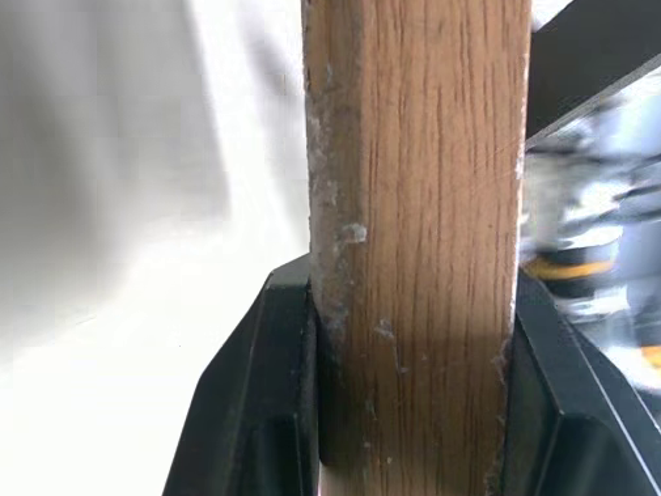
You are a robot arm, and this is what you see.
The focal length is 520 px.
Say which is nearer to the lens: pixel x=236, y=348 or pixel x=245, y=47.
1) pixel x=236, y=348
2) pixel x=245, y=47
1
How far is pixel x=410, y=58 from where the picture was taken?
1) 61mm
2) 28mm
1
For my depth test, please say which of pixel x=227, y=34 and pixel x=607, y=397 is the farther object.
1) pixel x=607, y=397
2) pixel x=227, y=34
2
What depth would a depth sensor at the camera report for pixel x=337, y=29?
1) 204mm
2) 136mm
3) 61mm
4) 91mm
3
